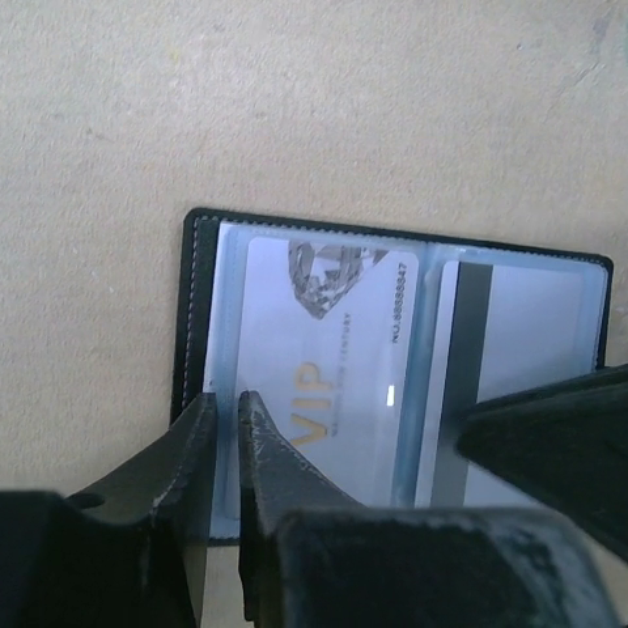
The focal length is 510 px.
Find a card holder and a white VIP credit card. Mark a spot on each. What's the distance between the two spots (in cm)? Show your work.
Card holder: at (369, 332), depth: about 15.8 cm
White VIP credit card: at (325, 321), depth: about 15.5 cm
Gap across the image: about 1.5 cm
Depth gap = 15.8 - 15.5 = 0.3 cm
Distance = sqrt(gap across the image^2 + depth gap^2) = sqrt(1.5^2 + 0.3^2) = 1.5 cm
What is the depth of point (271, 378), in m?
0.152
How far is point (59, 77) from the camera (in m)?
0.142
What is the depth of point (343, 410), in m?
0.158
